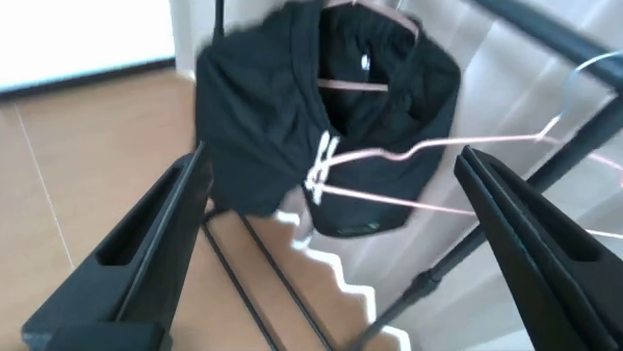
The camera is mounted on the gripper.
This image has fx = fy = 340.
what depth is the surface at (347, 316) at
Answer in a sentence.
The image puts the surface at (347, 316) at a depth of 130 cm.

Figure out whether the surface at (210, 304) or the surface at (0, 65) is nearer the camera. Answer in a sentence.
From the camera's viewpoint, the closer of the surface at (0, 65) and the surface at (210, 304) is the surface at (210, 304).

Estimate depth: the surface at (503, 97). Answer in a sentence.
The distance between the camera and the surface at (503, 97) comes out to 64 cm.

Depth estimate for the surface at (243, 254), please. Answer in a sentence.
From where the picture was taken, the surface at (243, 254) is about 138 cm away.

